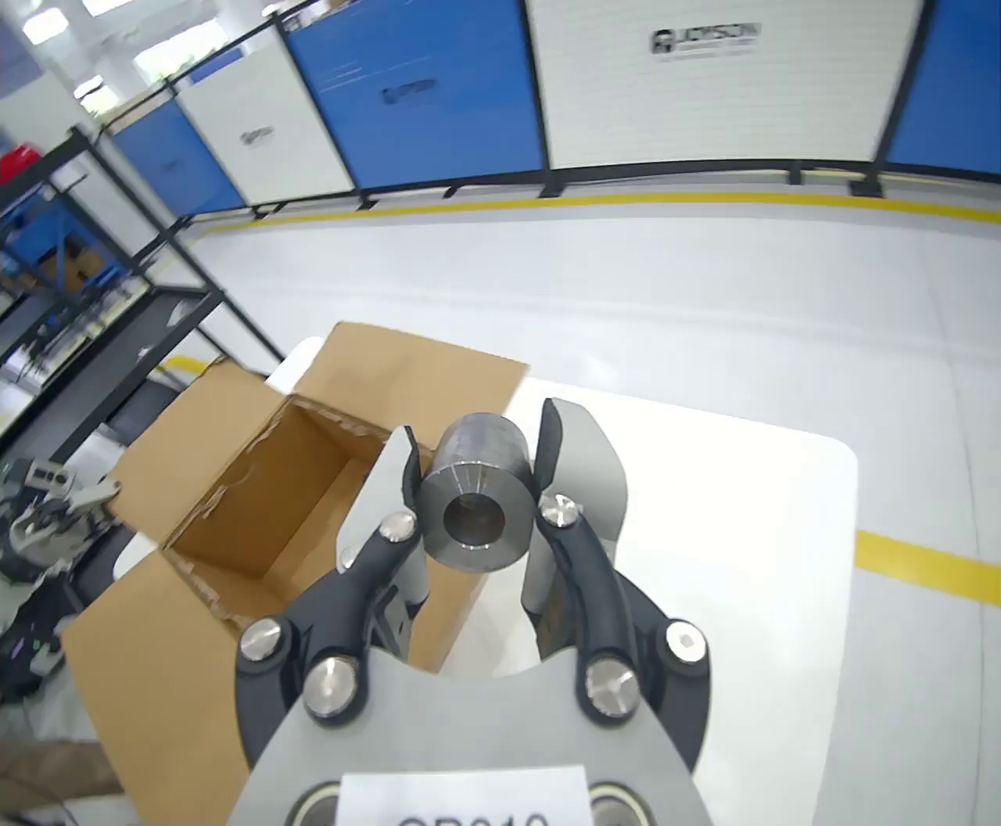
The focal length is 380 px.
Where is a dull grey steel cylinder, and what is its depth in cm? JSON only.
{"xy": [474, 497], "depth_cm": 11.6}
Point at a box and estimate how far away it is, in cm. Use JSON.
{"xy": [245, 480], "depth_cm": 45.4}
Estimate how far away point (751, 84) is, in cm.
144.9
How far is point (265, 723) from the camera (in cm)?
5.8
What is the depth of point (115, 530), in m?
1.013
